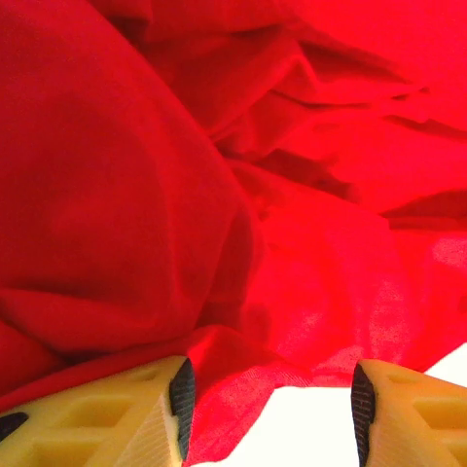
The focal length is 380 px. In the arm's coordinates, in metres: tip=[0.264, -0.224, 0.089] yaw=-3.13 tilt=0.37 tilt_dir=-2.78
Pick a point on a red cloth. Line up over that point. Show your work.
Red cloth: pixel (320, 185)
Where the gripper would land: (256, 345)
Gap right in the picture ≈ 0.043 m
Gap up in the picture ≈ 0.031 m
Picture right, in the arm's axes = (cos(yaw), sin(yaw)) = (cos(-3.13), sin(-3.13)) = (-1.000, -0.012)
Picture up, in the arm's axes = (-sin(yaw), cos(yaw)) = (0.012, -1.000)
Move = gap right * picture right + gap up * picture up = 0.043 * (-1.000, -0.012) + 0.031 * (0.012, -1.000) = (-0.043, -0.032) m
Goal = tip + move = (0.264, -0.224) + (-0.043, -0.032) = (0.221, -0.256) m
Distance to move = sqrt((-0.043)^2 + (-0.032)^2) = 0.054 m
Lined up before the move (within 0.02 m)? 0.054 >= 0.02, so no
